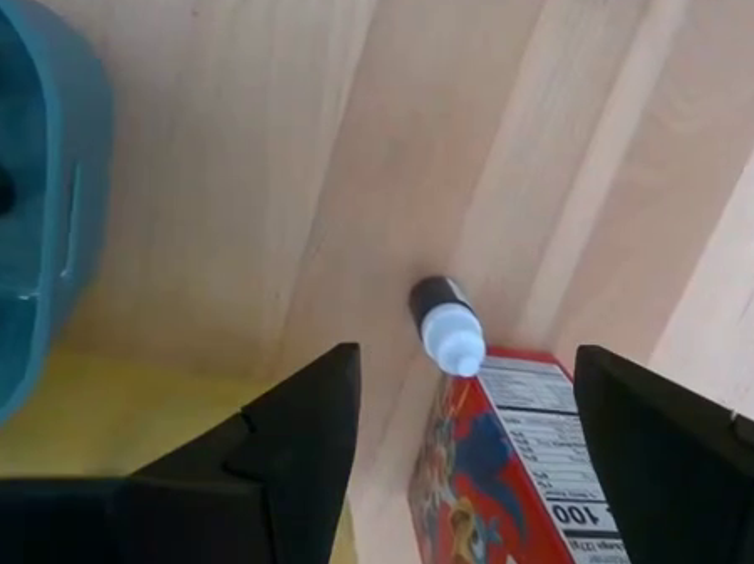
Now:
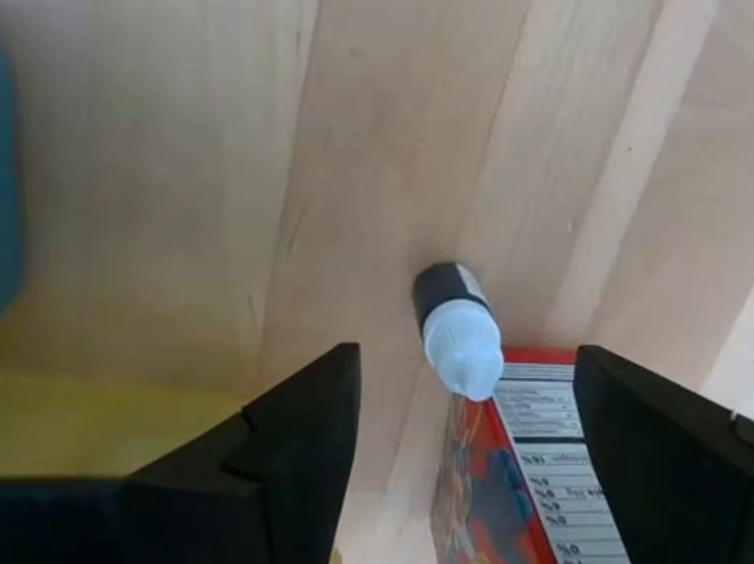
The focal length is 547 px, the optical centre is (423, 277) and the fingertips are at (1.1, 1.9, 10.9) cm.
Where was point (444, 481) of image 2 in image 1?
[426, 456]
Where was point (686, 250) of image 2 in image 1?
[626, 275]
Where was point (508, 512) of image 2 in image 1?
[488, 459]
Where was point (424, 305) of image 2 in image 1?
[422, 306]
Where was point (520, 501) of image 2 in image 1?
[501, 445]
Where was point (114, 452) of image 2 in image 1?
[146, 431]
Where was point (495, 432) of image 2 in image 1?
[480, 400]
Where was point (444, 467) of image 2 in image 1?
[426, 444]
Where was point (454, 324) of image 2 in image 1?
[446, 321]
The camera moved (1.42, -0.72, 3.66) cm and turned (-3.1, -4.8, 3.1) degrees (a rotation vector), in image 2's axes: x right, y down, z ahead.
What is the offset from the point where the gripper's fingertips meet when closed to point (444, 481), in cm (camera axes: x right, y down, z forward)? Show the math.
In image 1: (426, 456)
Lens distortion: small
Without the rotation = (426, 456) rotated by (3.1, 4.8, -3.1) degrees = (480, 423)
Parallax in y = 423 − 481 = -58 px
Pixels from centre = 423 − 277 = 146 px
Depth = (focal length × move down − pixels from centre × move ahead) / parallax = (547 × (-0.72) − 146 × 3.66) / (-58) = (-393.84 − 534.36) / (-58) = -928.2 / (-58) = 16.0 cm
Right of the camera = (x − centre x) × depth / focal length = (444 − 423) × 16.0 / 547 = 0.6 cm
Down from the camera = (y − centre y) × depth / focal length = (481 − 277) × 16.0 / 547 = 6.0 cm
Offset = (right, down, depth) − fingertips = (0.6, 6.0, 16.0) − (1.1, 1.9, 10.9) = (-0.5, 4.1, 5.1) cm
If I closed now, would that point be between the fingertips? no
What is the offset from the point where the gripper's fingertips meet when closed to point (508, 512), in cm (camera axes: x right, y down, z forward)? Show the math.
In image 1: (488, 459)
Lens distortion: small
Without the rotation = (488, 459) rotated by (3.1, 4.8, -3.1) degrees = (543, 424)
Parallax in y = 424 − 512 = -88 px
Pixels from centre = 424 − 277 = 147 px
Depth = (focal length × move down − pixels from centre × move ahead) / parallax = (547 × (-0.72) − 147 × 3.66) / (-88) = (-393.84 − 538.02) / (-88) = -931.86 / (-88) = 10.6 cm
Right of the camera = (x − centre x) × depth / focal length = (508 − 423) × 10.6 / 547 = 1.6 cm
Down from the camera = (y − centre y) × depth / focal length = (512 − 277) × 10.6 / 547 = 4.6 cm
Offset = (right, down, depth) − fingertips = (1.6, 4.6, 10.6) − (1.1, 1.9, 10.9) = (0.5, 2.7, -0.3) cm
If I closed now, would that point be between the fingertips? no
